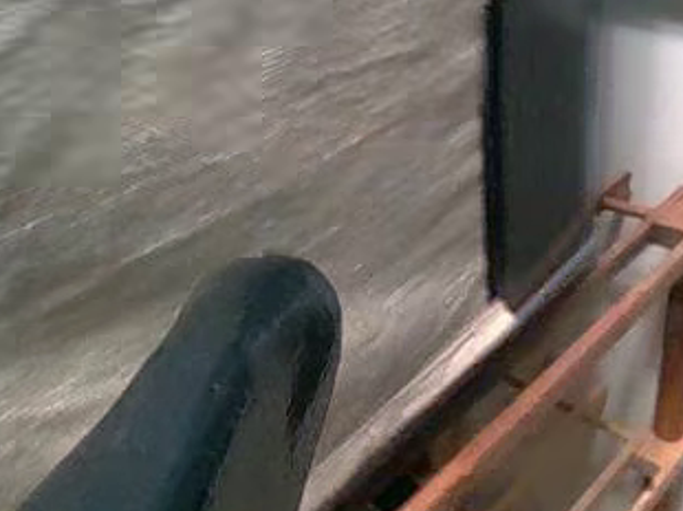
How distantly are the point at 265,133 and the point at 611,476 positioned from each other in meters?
0.416

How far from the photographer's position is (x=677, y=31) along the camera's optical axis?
0.469m

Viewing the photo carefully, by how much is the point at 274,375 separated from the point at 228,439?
0.014 meters

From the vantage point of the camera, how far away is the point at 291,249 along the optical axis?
0.840 feet

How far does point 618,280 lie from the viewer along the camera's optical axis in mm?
459

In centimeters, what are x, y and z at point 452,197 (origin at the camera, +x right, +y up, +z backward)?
(3.8, 2.0, -31.1)

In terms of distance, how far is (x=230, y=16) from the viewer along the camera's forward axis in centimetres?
21.6

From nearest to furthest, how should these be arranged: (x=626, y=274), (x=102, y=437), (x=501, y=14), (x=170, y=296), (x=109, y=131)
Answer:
(x=102, y=437) < (x=109, y=131) < (x=170, y=296) < (x=501, y=14) < (x=626, y=274)

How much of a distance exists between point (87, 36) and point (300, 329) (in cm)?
12.3

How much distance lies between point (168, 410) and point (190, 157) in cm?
15.5

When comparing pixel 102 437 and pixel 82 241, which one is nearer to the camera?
pixel 102 437

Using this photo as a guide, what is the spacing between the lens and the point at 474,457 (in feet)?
1.144

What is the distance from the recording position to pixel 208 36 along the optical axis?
214 mm

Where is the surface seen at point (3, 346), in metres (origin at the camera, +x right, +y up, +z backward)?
(-0.070, -0.019, -0.201)

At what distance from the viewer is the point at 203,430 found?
0.068 meters

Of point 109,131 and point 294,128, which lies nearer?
point 109,131

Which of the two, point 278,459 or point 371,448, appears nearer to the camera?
point 278,459

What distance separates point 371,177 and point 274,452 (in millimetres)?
193

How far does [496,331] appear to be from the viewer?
0.352 meters

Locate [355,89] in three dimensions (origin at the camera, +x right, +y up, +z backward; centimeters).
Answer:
(0.4, 4.7, -25.5)

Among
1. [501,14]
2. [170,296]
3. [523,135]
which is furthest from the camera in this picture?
[523,135]

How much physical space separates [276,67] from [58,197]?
2.50 inches

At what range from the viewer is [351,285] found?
0.282 meters
